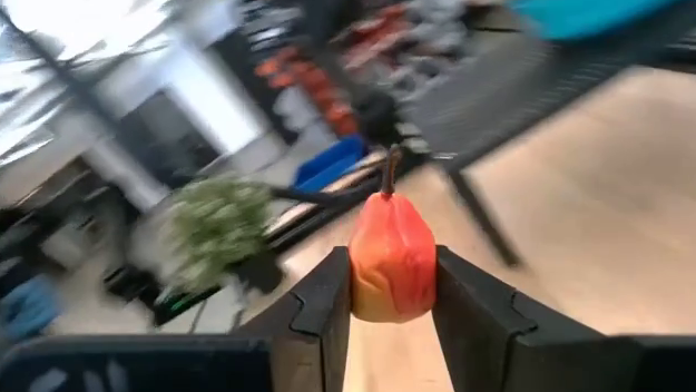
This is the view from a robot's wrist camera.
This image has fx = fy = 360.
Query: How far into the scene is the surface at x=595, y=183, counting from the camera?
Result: 38 cm
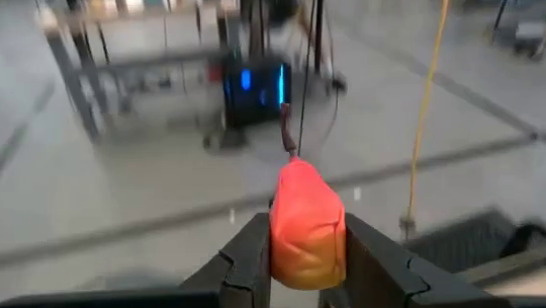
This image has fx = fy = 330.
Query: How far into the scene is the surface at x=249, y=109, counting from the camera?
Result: 246 cm
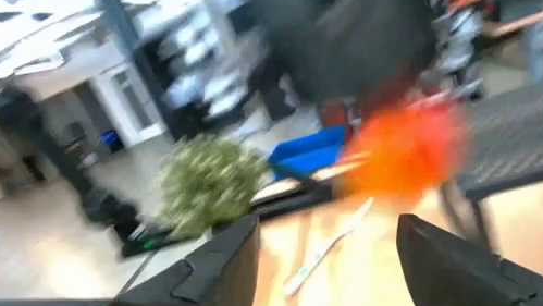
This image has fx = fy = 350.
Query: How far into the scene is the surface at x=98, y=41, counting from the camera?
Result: 491 cm
